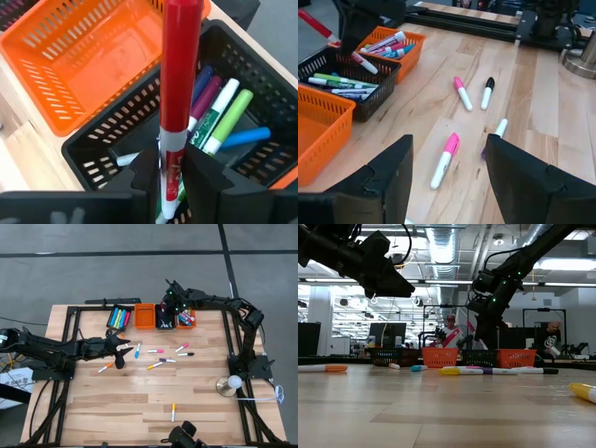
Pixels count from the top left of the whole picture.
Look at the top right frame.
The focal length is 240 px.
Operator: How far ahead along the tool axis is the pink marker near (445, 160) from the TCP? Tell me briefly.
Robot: About 15.7 cm, forward only.
